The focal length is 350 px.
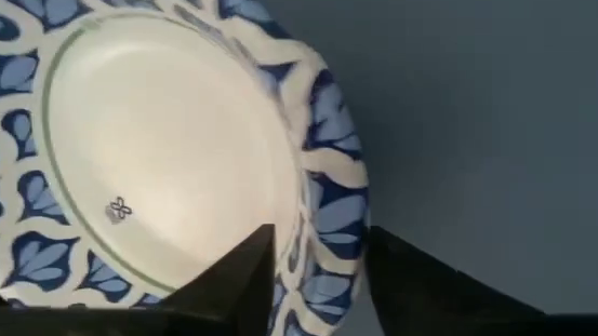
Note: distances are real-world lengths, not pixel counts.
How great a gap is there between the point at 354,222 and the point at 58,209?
0.423ft

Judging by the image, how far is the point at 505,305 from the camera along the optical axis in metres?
0.061

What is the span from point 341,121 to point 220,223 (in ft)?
0.239

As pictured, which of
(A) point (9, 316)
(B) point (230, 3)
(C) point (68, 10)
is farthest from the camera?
(C) point (68, 10)

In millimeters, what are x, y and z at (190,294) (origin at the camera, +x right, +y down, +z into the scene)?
(-20, 23, 62)

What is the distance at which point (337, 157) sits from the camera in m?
0.084

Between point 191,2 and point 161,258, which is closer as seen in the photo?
point 191,2

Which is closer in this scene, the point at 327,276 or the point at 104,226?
the point at 327,276

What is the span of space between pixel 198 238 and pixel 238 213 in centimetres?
2.2

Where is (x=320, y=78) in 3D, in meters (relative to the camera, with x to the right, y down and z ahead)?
(0.005, -0.021, 0.082)

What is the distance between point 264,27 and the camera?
0.082 m

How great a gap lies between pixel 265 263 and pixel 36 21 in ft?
0.388

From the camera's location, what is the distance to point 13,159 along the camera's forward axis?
0.136 meters

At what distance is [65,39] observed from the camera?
12.3cm

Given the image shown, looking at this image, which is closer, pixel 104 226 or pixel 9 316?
pixel 9 316

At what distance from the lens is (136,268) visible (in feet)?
0.475

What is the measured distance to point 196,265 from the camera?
0.462 feet

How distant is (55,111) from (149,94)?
4.5cm

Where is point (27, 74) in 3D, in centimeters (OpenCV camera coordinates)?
(-10.4, -3.6, 12.9)

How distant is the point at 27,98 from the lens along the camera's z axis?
13.3cm

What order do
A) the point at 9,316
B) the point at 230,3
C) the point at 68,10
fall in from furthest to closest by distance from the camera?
1. the point at 68,10
2. the point at 230,3
3. the point at 9,316

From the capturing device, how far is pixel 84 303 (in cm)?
14.1

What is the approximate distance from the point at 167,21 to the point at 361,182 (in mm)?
79
